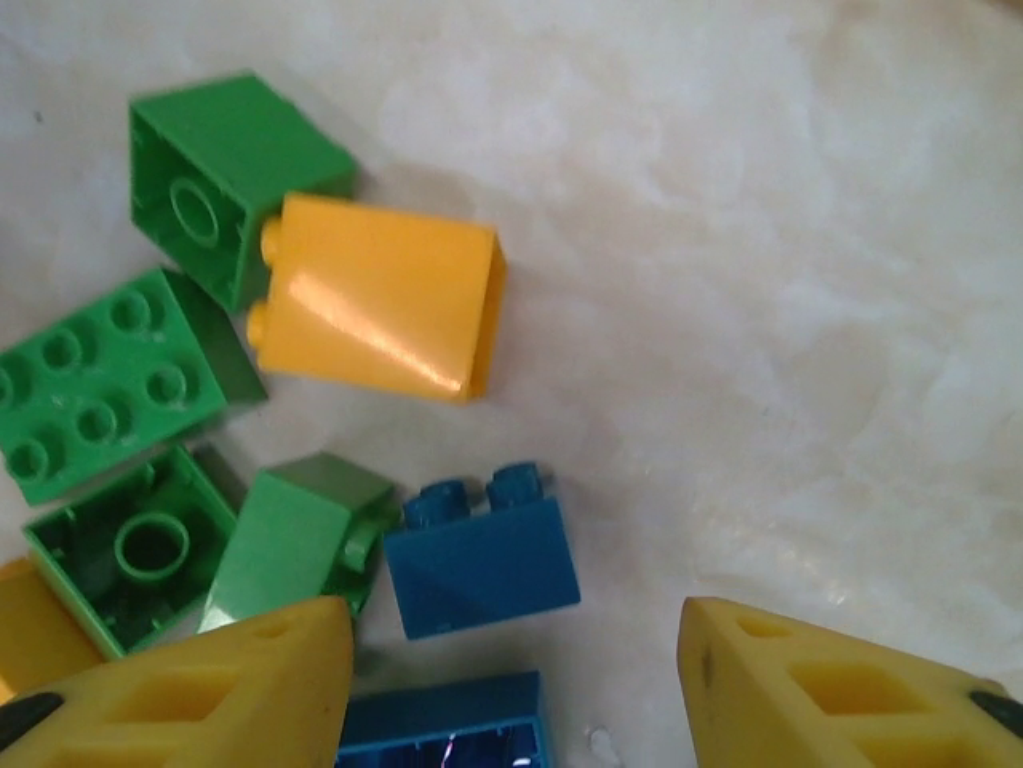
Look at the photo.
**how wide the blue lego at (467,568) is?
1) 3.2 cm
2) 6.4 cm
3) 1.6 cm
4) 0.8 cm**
1)

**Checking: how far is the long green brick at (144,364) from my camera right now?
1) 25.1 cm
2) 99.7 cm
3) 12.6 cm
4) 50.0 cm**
3)

